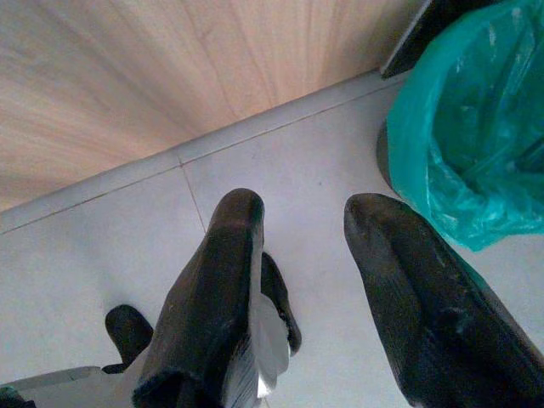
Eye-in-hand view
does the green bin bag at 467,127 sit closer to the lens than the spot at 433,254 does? No
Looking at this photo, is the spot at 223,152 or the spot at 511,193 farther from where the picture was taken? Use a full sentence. Of the spot at 223,152 and the spot at 511,193, the more remote from the camera is the spot at 223,152.
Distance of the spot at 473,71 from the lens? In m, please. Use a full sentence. The estimated depth of the spot at 473,71 from the camera is 0.420 m.
